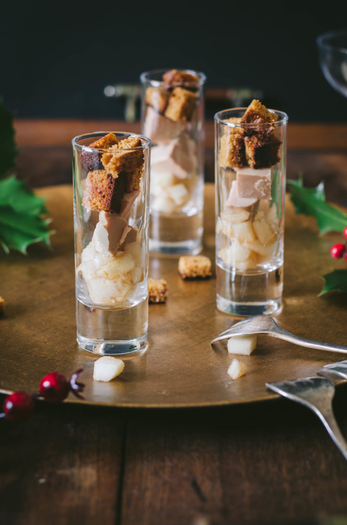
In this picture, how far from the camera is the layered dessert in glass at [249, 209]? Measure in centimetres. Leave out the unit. 45.0
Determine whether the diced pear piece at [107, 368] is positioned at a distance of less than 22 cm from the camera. No.
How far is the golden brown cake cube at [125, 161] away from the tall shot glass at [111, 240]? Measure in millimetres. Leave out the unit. 37
